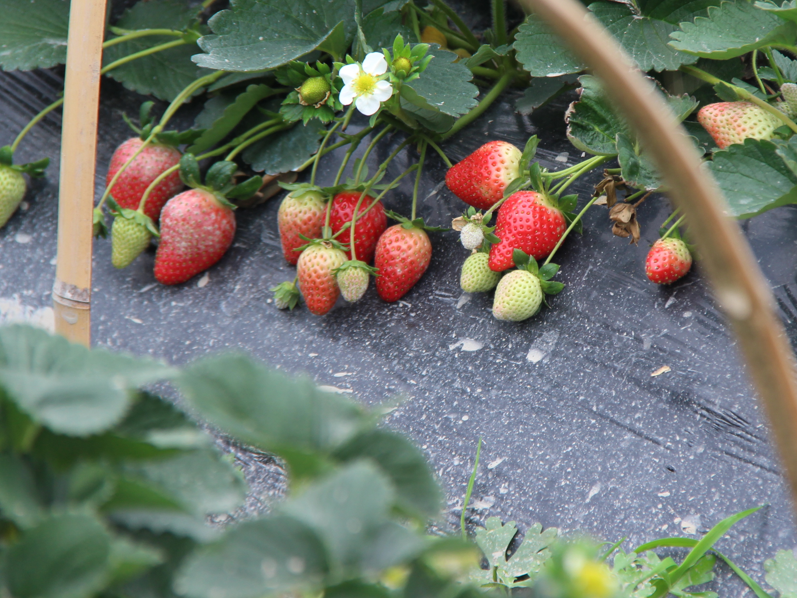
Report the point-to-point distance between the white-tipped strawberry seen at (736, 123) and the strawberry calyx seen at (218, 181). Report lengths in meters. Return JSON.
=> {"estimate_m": 0.247}
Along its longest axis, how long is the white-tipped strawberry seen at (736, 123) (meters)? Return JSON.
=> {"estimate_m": 0.034}
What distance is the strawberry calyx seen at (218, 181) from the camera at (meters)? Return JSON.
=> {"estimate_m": 0.550}
